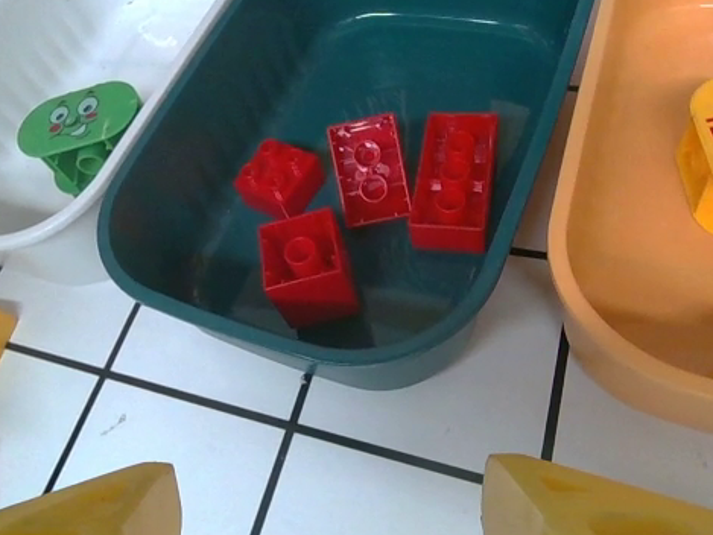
Could the fingertips reach the white container at pixel (133, 8) by traveling at most 89 cm in a straight line?
A: Yes
B: No
-> A
is the robot hand on the right or left of the green lego at pixel (79, 129) in this shot?
A: right
B: left
-> A
Which side of the orange container at pixel (619, 175) are the gripper jaws on in the image, right or left?
A: left
B: right
-> A
Depth from the camera, the white container at pixel (133, 8) as reference: is the green lego at pixel (79, 129) closer or farther?
A: closer
B: farther
-> A
From the orange container at pixel (619, 175), is the white container at pixel (133, 8) down or up in the frame?
A: down
B: up
-> B
Quick one: is the orange container at pixel (619, 175) closer to the lens than the white container at pixel (133, 8), or farther?
A: farther
B: closer
-> B
Moving the white container at pixel (133, 8) toward the green lego at pixel (79, 129): up or down, as seen in the picture?
A: down
B: up
-> A
